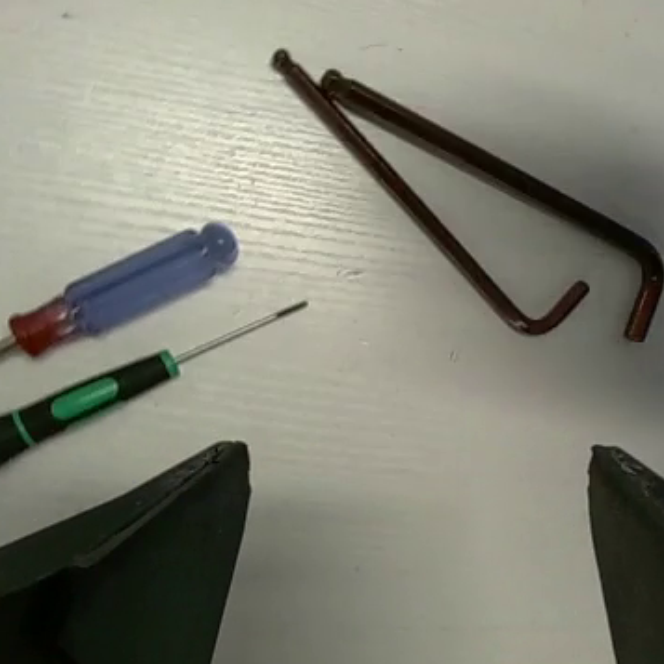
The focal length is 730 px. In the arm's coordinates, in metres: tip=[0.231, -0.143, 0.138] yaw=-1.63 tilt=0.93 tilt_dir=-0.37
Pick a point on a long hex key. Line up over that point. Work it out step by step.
Long hex key: at (300, 82)
Going straight down, the gripper lands at: (299, 419)
Gap right in the image ~ -0.001 m
Gap up in the image ~ 0.119 m
Image right, in the arm's axes = (cos(yaw), sin(yaw)) = (cos(-1.63), sin(-1.63)) = (-0.059, -0.998)
Image up, in the arm's axes = (-sin(yaw), cos(yaw)) = (0.998, -0.059)
Move = gap right * image right + gap up * image up = -0.001 * (-0.059, -0.998) + 0.119 * (0.998, -0.059) = (0.119, -0.006) m
New position = tip + move = (0.231, -0.143) + (0.119, -0.006) = (0.350, -0.149) m
Distance to move = sqrt(0.119**2 + (-0.006)**2) = 0.119 m
Lined up before moving (within 0.02 m)? 0.119 >= 0.02, so no
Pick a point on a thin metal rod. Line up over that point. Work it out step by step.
Thin metal rod: at (259, 324)
Going straight down, the gripper lands at: (299, 419)
Gap right in the image ~ -0.014 m
Gap up in the image ~ 0.034 m
Image right, in the arm's axes = (cos(yaw), sin(yaw)) = (cos(-1.63), sin(-1.63)) = (-0.059, -0.998)
Image up, in the arm's axes = (-sin(yaw), cos(yaw)) = (0.998, -0.059)
Move = gap right * image right + gap up * image up = -0.014 * (-0.059, -0.998) + 0.034 * (0.998, -0.059) = (0.035, 0.012) m
New position = tip + move = (0.231, -0.143) + (0.035, 0.012) = (0.266, -0.131) m
Distance to move = sqrt(0.035**2 + 0.012**2) = 0.037 m
Lined up before moving (within 0.02 m)? 0.037 >= 0.02, so no
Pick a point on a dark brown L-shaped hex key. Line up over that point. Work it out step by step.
Dark brown L-shaped hex key: at (337, 92)
Going straight down, the gripper lands at: (299, 419)
Gap right in the image ~ 0.012 m
Gap up in the image ~ 0.117 m
Image right, in the arm's axes = (cos(yaw), sin(yaw)) = (cos(-1.63), sin(-1.63)) = (-0.059, -0.998)
Image up, in the arm's axes = (-sin(yaw), cos(yaw)) = (0.998, -0.059)
Move = gap right * image right + gap up * image up = 0.012 * (-0.059, -0.998) + 0.117 * (0.998, -0.059) = (0.116, -0.019) m
New position = tip + move = (0.231, -0.143) + (0.116, -0.019) = (0.347, -0.162) m
Distance to move = sqrt(0.116**2 + (-0.019)**2) = 0.118 m
Lined up before moving (within 0.02 m)? 0.118 >= 0.02, so no
